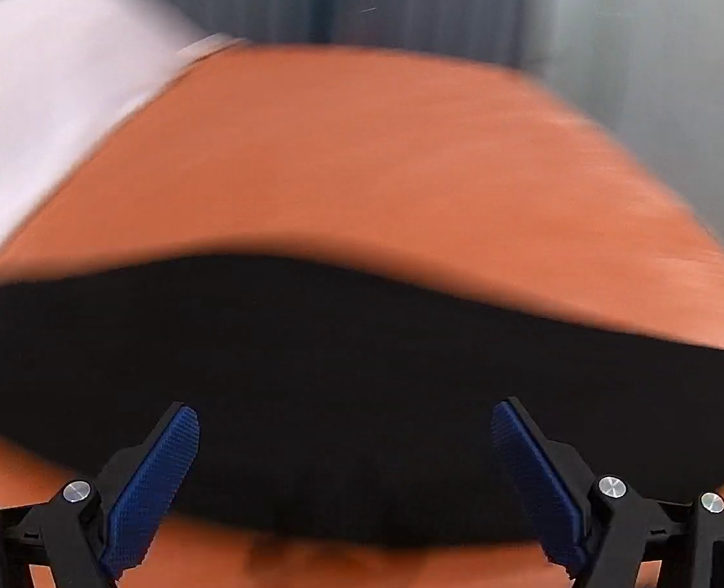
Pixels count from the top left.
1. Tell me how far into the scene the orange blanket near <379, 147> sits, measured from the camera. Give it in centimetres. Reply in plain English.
Depth: 57.7 cm.
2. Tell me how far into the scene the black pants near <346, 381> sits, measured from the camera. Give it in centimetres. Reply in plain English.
Depth: 25.1 cm.
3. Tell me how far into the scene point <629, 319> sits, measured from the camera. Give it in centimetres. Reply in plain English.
Depth: 33.7 cm.
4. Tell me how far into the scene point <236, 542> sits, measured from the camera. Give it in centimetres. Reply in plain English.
Depth: 17.1 cm.
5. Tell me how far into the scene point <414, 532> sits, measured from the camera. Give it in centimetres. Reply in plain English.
Depth: 18.6 cm.
